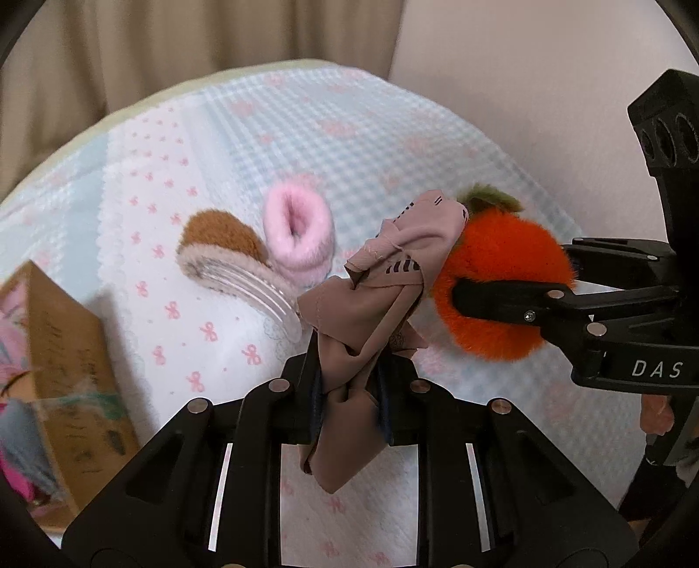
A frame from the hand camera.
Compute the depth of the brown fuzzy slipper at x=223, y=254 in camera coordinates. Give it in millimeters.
The brown fuzzy slipper at x=223, y=254 sits 176 millimeters from the camera.
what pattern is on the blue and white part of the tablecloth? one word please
checkered
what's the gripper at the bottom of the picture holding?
it's holding a bunched-up dusty-pink cloth with some dark markings on it.
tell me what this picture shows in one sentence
two black grippers are over a table with a pastel tablecloth, one gripping a dusty-pink cloth and the other a fuzzy orange item, with pink and brown fuzzy things nearby and a cardboard box on the left.
